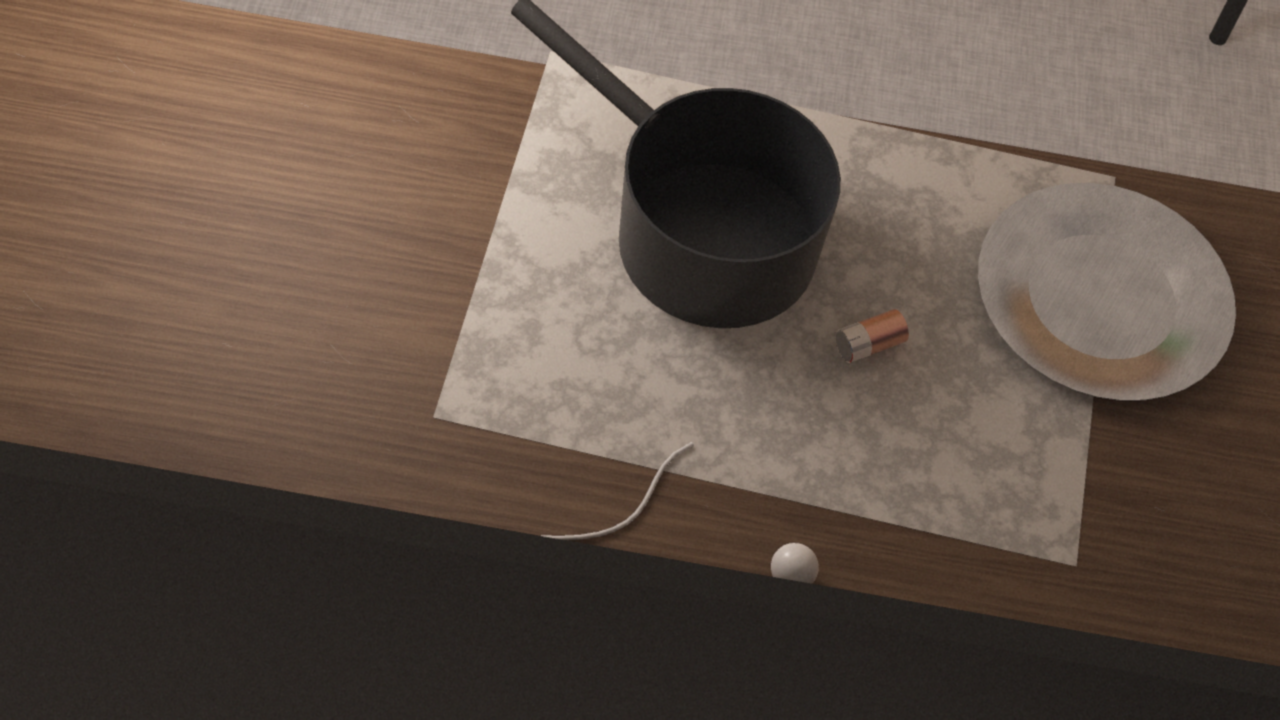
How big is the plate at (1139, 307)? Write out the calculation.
True size: about 25.0 cm
Opposite edges: (988, 232), (1225, 350)
Apparent size = sqrt((1225 - 988)^2 + (350 - 232)^2) = 265 px
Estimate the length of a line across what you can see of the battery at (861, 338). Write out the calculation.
True size: about 6.9 cm
Opposite edges: (837, 348), (905, 323)
Apparent size = sqrt((905 - 837)^2 + (348 - 323)^2) = 72 px
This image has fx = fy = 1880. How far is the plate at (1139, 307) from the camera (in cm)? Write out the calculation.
Distance from the camera = focal length * true size / apparent size = 1880 * 25.0 / 265 = 177.4 cm
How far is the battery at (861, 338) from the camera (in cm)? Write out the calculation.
Distance from the camera = focal length * true size / apparent size = 1880 * 6.9 / 72 = 180.2 cm
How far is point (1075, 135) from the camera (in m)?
2.795
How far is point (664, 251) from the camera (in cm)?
170.0
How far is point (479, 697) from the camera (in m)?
1.267
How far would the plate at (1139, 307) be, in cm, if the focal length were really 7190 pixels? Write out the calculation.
Distance from the camera = focal length * true size / apparent size = 7190 * 25.0 / 265 = 678.3 cm
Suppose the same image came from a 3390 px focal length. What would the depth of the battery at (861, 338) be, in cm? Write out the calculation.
Distance from the camera = focal length * true size / apparent size = 3390 * 6.9 / 72 = 324.9 cm
